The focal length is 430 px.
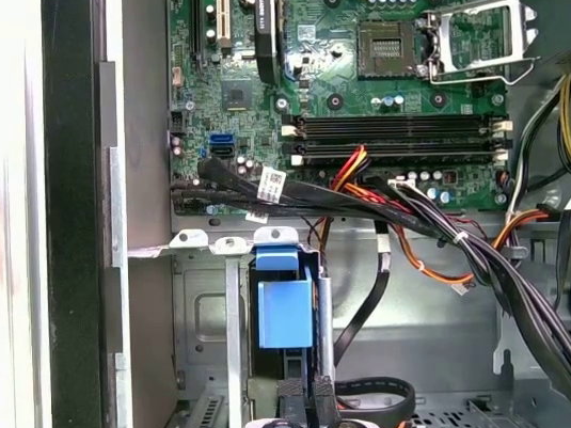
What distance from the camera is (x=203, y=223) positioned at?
31.6 centimetres

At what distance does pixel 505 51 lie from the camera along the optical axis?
0.985ft

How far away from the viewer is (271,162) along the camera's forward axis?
0.307 metres

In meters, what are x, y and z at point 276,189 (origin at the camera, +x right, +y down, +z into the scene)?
(-0.005, -0.013, 0.234)

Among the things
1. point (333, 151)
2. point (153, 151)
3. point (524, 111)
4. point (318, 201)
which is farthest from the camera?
point (524, 111)

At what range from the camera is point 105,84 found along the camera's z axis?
155mm

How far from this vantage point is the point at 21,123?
325 mm

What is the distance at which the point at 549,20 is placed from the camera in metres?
0.273

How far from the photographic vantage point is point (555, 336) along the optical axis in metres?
0.214

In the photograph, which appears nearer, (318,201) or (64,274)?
(64,274)

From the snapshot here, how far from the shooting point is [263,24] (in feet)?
0.790

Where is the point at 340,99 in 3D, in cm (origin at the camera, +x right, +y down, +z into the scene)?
(4.0, -8.2, 30.9)

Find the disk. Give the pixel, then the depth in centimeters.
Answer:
[286, 302], 16.5 centimeters

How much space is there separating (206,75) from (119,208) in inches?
7.18

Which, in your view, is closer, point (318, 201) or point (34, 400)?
point (318, 201)

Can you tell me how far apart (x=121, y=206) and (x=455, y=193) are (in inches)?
9.30

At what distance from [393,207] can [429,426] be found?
16.0 centimetres

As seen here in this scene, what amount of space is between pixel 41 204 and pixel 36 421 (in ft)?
0.551
